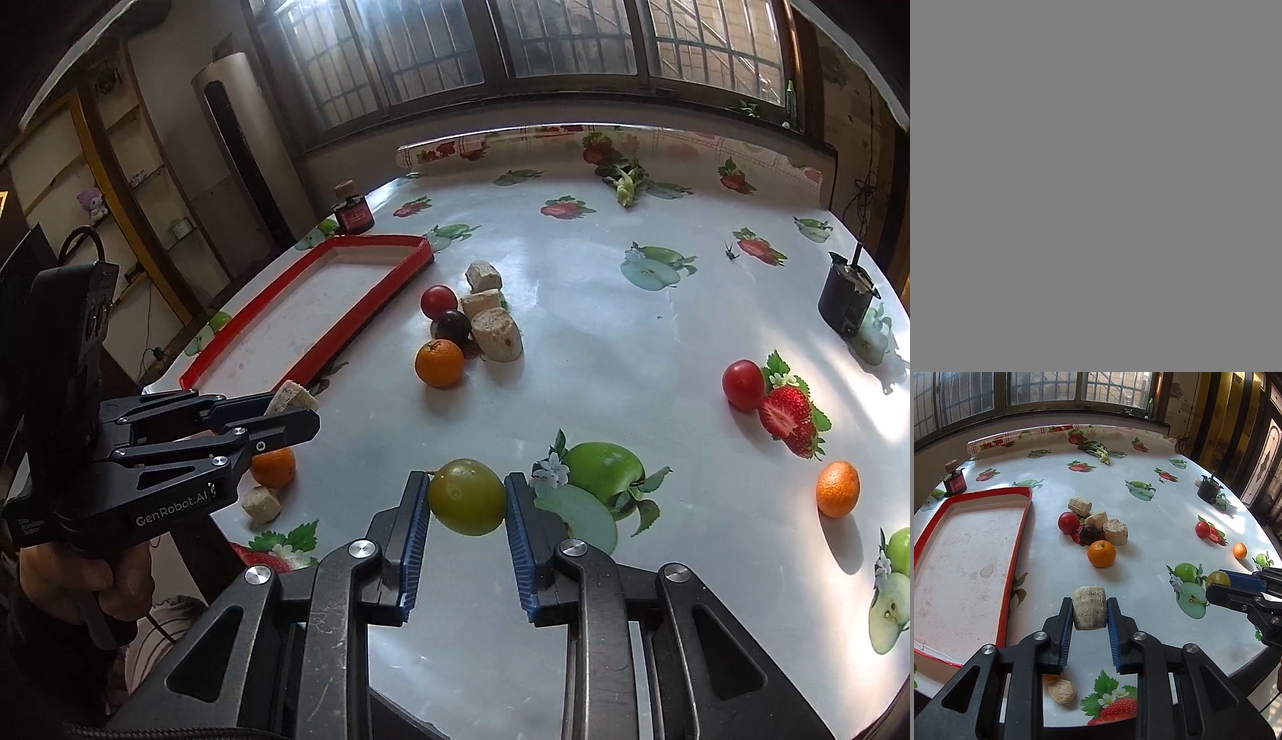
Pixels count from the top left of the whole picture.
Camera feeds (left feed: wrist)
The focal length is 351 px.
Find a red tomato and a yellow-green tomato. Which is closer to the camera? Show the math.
Red tomato: pixel (742, 384), depth: about 16.9 cm
Yellow-green tomato: pixel (466, 498), depth: about 10.7 cm
Comparison: 10.7 < 16.9
Answer: yellow-green tomato
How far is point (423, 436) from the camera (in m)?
0.233
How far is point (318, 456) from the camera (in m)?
0.242
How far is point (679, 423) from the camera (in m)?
0.191
